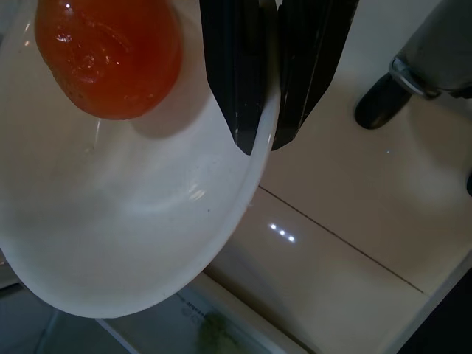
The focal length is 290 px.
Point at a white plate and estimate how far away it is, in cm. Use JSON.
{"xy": [133, 222], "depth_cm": 14.4}
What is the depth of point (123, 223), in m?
0.14
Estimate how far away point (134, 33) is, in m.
0.11
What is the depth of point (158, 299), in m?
0.09
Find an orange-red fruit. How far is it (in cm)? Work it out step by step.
Location: (108, 55)
Opposite edges: (43, 60), (181, 60)
Size in pixels = 181 - 43 = 138 px
Physical size: about 5.3 cm
Distance = focal length * physical size / size in pixels = 290 * 5.3 / 138 = 11.1 cm
